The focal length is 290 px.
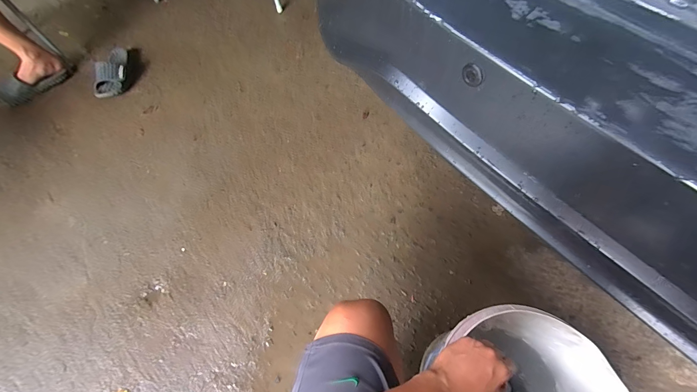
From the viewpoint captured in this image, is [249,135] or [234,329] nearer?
[234,329]

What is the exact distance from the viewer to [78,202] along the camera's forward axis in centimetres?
97.7

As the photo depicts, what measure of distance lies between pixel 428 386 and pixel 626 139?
37.6 cm

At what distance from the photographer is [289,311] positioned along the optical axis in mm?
823

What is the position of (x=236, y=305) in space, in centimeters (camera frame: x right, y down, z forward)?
(-31.7, 30.8, 83.2)

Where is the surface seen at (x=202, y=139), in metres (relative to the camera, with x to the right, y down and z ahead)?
(-0.527, -0.202, 1.061)

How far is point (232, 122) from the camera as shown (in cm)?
110.4

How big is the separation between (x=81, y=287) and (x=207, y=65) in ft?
2.995

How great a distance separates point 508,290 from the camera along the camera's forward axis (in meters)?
0.828

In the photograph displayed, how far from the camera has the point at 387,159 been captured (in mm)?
1033

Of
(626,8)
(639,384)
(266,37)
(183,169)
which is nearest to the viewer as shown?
(626,8)

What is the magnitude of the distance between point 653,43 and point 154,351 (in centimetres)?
108.2

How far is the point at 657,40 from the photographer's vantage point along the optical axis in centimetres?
24.9

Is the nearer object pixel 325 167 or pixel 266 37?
pixel 325 167

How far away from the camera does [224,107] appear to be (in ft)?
3.731

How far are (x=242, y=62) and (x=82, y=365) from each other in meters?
1.153

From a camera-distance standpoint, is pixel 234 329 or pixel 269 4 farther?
pixel 269 4

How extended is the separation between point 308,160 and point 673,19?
0.885 metres

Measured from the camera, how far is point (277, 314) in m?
0.818

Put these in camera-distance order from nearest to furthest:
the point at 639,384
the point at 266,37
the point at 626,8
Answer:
the point at 626,8
the point at 639,384
the point at 266,37

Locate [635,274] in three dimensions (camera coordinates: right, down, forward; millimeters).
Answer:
(280, 77, 287)

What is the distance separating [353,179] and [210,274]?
527 mm

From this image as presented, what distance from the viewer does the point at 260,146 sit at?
1.062 metres
